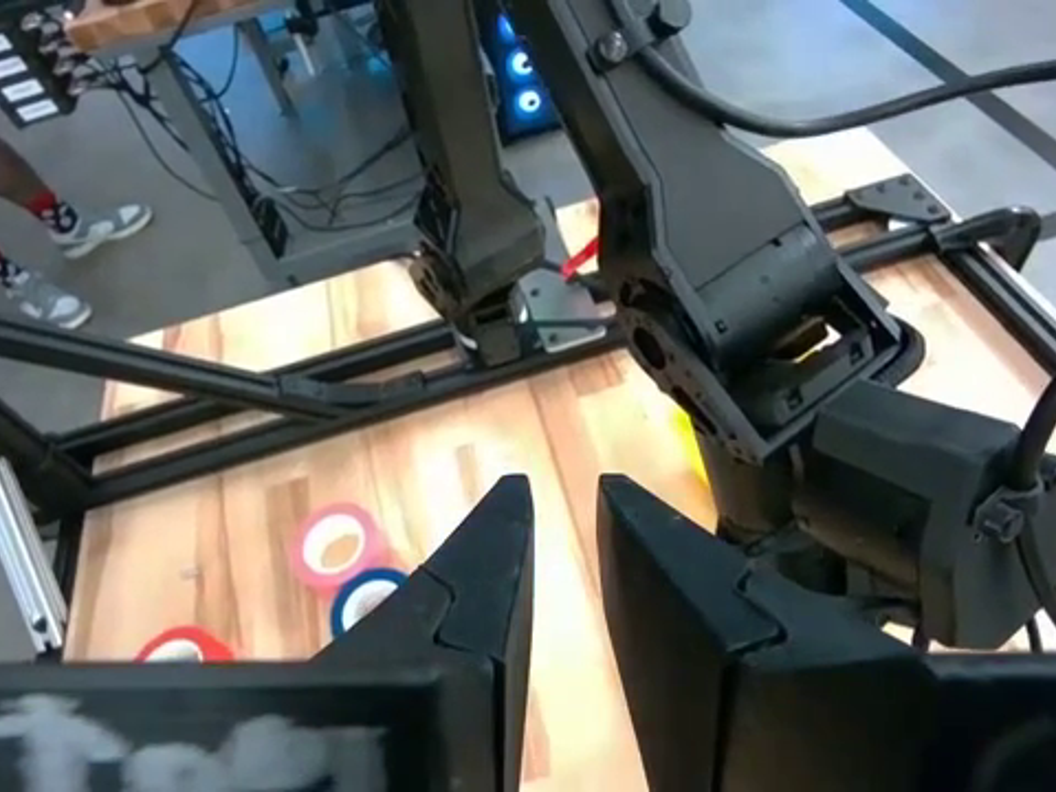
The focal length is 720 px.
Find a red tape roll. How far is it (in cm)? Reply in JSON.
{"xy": [342, 548], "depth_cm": 50.8}
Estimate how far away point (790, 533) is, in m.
0.278
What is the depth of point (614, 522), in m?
0.092
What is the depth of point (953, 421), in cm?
20.4
